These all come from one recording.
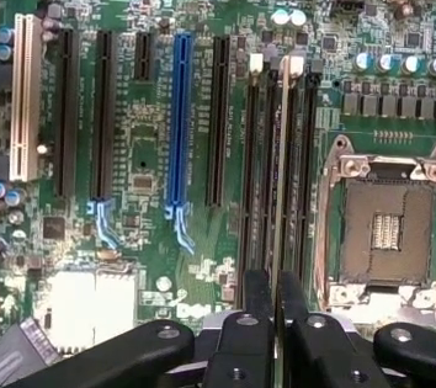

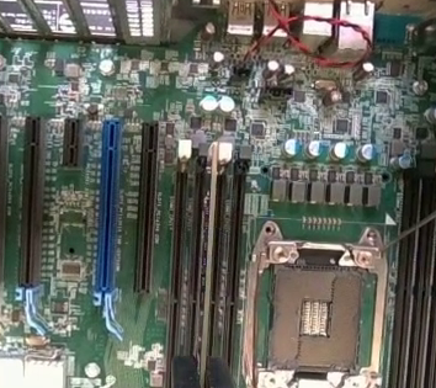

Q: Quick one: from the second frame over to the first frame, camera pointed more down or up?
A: down
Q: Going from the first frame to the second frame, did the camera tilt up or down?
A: up
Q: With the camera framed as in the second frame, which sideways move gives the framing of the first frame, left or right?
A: left
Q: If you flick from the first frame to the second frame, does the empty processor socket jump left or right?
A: left
